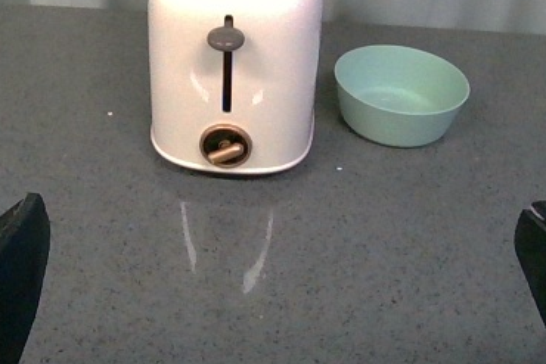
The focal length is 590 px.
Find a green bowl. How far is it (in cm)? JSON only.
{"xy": [400, 95], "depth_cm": 58.1}
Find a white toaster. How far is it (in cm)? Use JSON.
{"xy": [233, 31], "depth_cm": 38.2}
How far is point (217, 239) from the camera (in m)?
0.421
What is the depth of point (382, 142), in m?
0.513
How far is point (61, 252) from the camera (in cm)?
40.8
